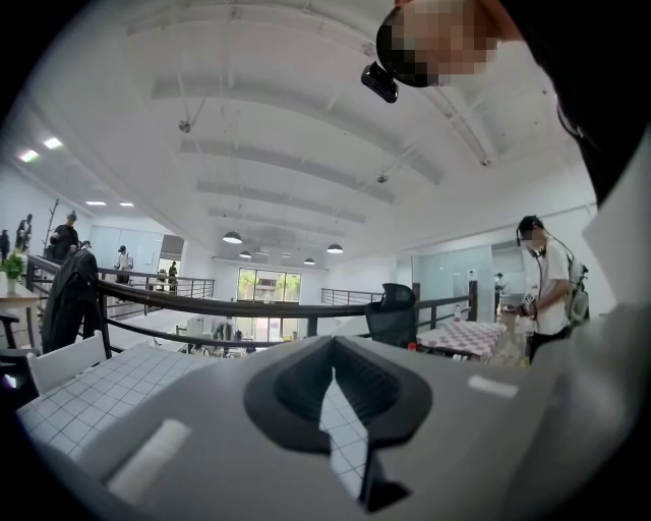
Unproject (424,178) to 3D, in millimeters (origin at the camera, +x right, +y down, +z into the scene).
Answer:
(2081, -1777, 2747)

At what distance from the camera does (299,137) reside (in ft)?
7.665

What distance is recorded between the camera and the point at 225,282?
560.6 cm

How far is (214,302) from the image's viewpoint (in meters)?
0.680

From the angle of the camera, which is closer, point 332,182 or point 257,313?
point 257,313

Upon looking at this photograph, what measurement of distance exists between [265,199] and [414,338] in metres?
4.451

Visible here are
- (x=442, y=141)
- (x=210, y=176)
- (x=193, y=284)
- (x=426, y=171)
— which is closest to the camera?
(x=442, y=141)

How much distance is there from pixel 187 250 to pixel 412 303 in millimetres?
5934

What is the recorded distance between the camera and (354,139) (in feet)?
7.473

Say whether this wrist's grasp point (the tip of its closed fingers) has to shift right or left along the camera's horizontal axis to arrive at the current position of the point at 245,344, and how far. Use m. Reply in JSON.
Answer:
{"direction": "left", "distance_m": 0.459}

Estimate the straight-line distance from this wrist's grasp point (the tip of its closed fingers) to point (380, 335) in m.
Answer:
0.877

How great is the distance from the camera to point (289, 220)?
17.207 feet

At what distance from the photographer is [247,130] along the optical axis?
2.077 meters

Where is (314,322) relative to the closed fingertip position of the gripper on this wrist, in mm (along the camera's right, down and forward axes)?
(-89, 327, 804)

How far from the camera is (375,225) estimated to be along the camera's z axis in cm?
476.2

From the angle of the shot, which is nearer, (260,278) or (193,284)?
(193,284)

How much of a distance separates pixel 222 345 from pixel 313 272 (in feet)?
19.073

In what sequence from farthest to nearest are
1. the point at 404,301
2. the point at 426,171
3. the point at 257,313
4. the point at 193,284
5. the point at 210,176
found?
the point at 193,284, the point at 210,176, the point at 426,171, the point at 404,301, the point at 257,313

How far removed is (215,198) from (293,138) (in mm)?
3125

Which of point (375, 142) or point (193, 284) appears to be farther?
point (193, 284)

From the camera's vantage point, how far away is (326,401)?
40.6 centimetres

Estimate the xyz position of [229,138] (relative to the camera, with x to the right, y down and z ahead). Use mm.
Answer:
(-1879, -2338, 2167)

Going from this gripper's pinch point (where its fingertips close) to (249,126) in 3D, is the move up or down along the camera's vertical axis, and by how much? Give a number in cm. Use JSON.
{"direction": "up", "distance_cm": 241.3}

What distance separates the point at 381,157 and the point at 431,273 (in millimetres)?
3911

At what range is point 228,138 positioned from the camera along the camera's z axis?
2.160 meters

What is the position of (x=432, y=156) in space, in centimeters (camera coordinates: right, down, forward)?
(203.4, -203.7, 228.5)

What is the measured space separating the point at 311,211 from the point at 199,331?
5847mm
